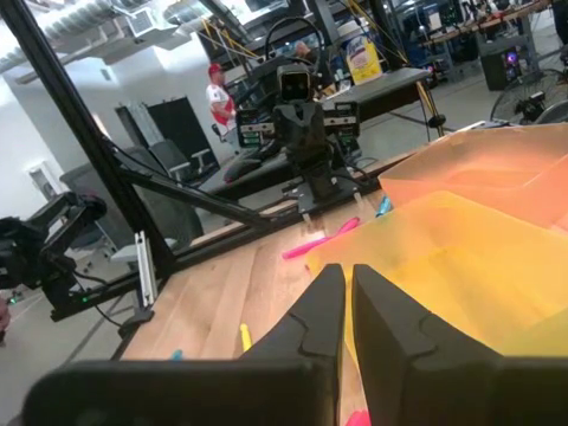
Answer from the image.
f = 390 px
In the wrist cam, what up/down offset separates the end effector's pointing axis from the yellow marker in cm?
down 24.5 cm

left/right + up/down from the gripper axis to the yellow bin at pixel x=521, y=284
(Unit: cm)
right 18.6 cm / down 13.1 cm

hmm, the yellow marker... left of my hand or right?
left

